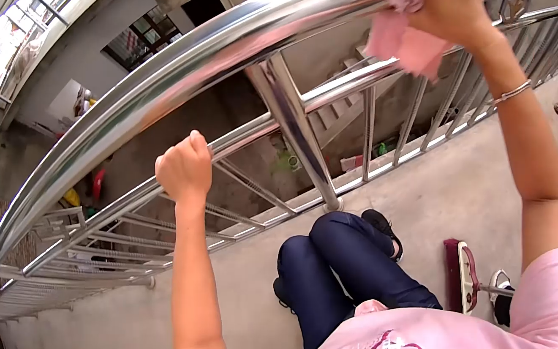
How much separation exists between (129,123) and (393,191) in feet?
3.261

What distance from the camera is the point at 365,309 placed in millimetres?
473

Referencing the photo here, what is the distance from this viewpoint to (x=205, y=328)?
28.4cm

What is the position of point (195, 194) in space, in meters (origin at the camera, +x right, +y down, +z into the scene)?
(-0.120, 0.028, 0.359)

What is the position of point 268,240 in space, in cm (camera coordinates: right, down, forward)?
(-4.6, 27.3, 106.4)

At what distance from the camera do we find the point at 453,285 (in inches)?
29.58

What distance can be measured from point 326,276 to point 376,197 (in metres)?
0.527

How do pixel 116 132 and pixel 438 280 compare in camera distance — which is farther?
pixel 438 280

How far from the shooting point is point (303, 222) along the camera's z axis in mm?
1038

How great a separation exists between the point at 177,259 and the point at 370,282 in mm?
420

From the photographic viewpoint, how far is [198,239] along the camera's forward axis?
34.4 centimetres

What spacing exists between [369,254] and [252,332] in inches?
27.74

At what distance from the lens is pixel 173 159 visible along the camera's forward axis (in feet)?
1.195

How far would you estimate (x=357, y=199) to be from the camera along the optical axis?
103.7cm

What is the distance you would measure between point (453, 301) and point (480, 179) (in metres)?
0.537

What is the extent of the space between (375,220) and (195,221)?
0.759 metres

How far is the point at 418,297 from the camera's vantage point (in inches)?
19.38

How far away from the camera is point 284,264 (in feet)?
2.124

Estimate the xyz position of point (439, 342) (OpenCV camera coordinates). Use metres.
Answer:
(0.175, 0.185, 0.201)
